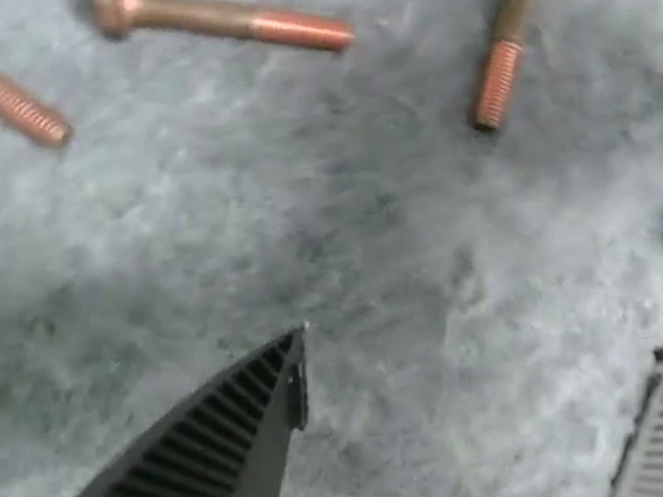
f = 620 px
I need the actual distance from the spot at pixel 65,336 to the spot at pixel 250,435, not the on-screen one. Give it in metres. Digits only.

0.094

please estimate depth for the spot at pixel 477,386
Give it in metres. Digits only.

0.185

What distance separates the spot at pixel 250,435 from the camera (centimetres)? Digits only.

10.1

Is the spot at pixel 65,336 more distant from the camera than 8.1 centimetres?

Yes.

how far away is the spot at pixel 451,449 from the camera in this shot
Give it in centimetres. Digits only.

18.1

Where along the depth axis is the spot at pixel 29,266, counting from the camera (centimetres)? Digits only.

17.4

